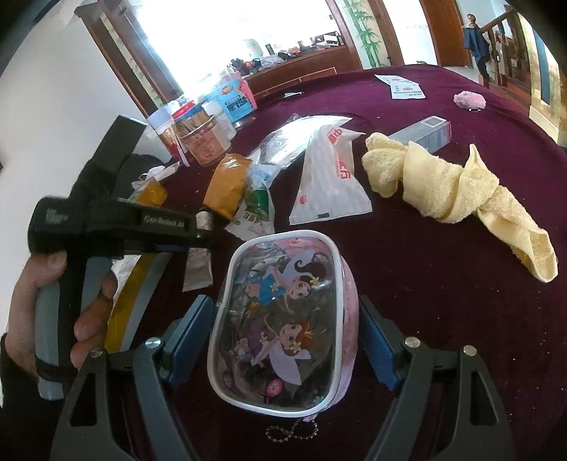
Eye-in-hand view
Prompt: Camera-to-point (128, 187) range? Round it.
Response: I'd say 111 centimetres.

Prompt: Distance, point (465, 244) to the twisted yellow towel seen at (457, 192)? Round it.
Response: roughly 4 centimetres

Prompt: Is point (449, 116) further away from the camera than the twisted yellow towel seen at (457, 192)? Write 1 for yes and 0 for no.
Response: 1

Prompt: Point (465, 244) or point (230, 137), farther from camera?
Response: My answer is point (230, 137).

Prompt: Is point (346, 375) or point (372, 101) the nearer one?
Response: Point (346, 375).

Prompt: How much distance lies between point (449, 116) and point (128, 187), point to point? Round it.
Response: 153 centimetres or so.

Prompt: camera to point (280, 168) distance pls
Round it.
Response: 24 centimetres.

